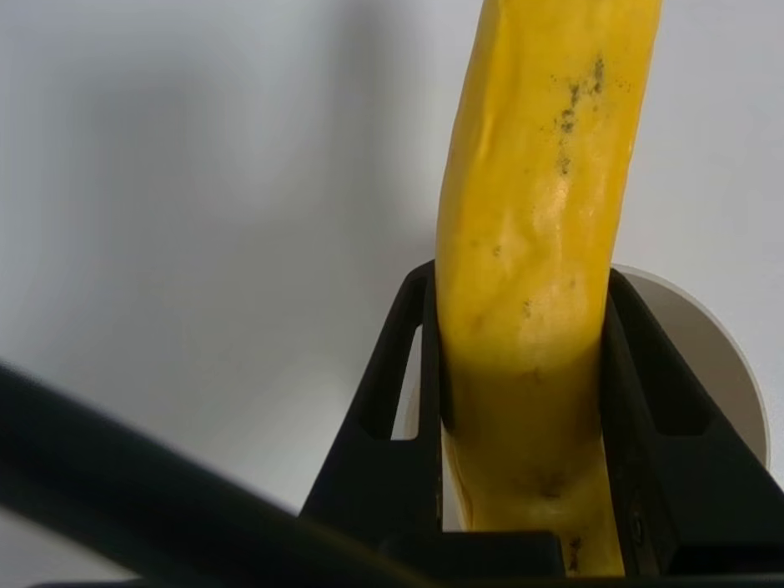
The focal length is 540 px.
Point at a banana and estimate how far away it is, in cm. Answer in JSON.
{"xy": [559, 63], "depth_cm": 8.4}
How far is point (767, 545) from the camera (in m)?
0.062
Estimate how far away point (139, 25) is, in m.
0.243
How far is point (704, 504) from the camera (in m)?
0.067
